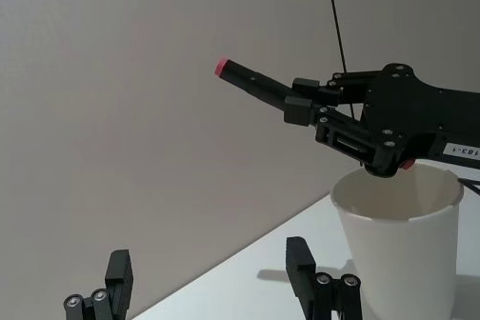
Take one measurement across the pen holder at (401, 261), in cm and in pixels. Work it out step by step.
Real size ≈ 7.2 cm
Edges: (348, 243), (456, 253)
Apparent size = √((456 − 348)² + (253 − 243)²) = 108 px
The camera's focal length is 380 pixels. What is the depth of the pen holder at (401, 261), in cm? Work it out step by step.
Depth = focal length × real size / apparent size = 380 × 7.2 / 108 = 25.3 cm
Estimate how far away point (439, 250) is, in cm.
25.0
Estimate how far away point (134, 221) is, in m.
0.37
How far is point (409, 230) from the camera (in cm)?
24.4
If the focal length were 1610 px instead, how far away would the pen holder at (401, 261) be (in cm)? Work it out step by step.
Depth = focal length × real size / apparent size = 1610 × 7.2 / 108 = 107.3 cm
